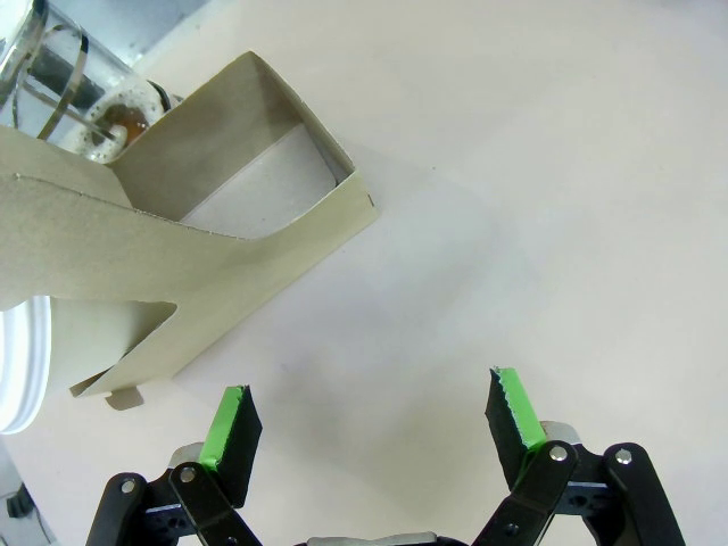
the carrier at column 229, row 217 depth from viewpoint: 10.2in
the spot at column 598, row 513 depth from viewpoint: 3.3in
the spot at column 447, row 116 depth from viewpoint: 9.6in
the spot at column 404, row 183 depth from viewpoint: 9.6in
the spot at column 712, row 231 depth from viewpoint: 8.3in
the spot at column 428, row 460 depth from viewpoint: 9.1in
